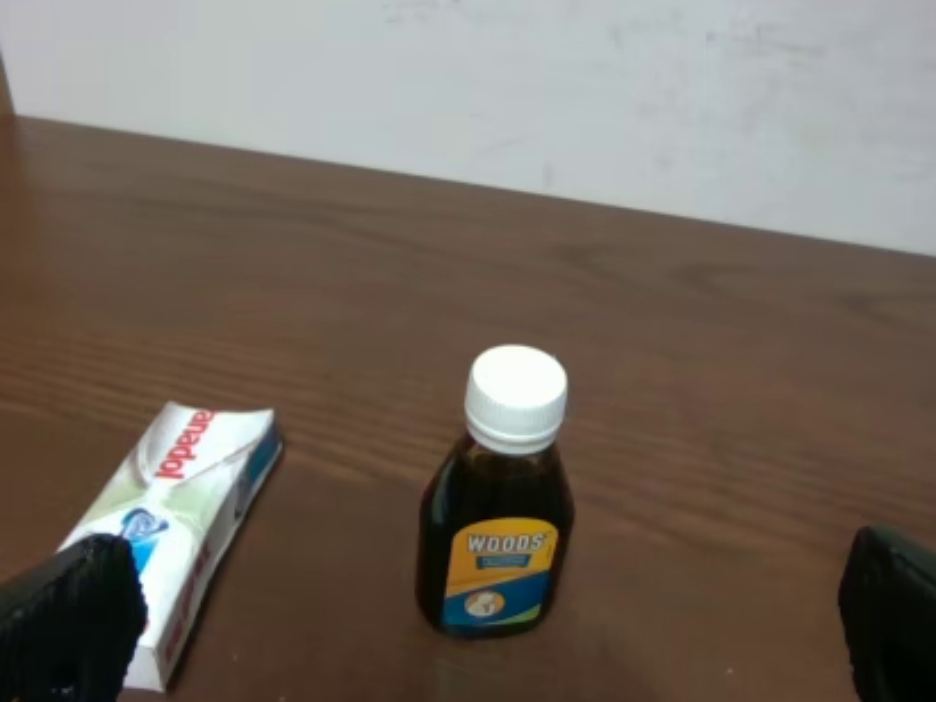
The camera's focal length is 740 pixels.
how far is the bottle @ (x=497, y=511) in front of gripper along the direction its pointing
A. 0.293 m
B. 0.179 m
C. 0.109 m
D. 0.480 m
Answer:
C
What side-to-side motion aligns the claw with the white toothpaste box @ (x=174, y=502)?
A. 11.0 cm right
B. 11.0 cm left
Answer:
B
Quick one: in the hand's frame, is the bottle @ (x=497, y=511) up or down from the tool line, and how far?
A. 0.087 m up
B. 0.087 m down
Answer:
B
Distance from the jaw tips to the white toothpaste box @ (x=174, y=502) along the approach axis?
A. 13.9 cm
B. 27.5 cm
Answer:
A
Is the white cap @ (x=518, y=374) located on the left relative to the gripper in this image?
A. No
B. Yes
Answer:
A
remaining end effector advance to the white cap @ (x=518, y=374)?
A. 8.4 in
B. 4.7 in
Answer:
B
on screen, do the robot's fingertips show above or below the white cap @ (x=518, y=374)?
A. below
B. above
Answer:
A
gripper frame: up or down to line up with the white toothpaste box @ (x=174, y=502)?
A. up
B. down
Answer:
B
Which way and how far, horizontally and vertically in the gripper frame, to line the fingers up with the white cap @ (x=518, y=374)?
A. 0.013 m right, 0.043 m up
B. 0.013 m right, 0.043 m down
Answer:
B
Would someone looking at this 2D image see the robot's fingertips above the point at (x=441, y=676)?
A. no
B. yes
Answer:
B
